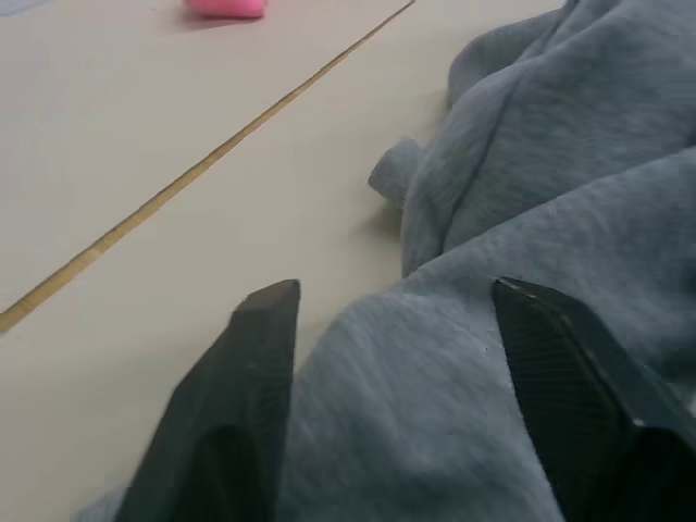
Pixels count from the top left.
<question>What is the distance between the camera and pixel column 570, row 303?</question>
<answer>Approx. 7.7cm</answer>
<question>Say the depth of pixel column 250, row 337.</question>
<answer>Approx. 7.1cm</answer>
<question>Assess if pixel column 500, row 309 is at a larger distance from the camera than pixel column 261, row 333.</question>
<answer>Yep</answer>
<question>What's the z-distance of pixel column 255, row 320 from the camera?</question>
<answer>Approx. 7.5cm</answer>
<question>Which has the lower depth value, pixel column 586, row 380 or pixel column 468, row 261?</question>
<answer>Pixel column 586, row 380</answer>
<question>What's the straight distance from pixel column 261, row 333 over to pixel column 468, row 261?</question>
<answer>Approx. 6.2cm</answer>
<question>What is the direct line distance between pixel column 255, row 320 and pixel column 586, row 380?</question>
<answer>Approx. 5.4cm</answer>
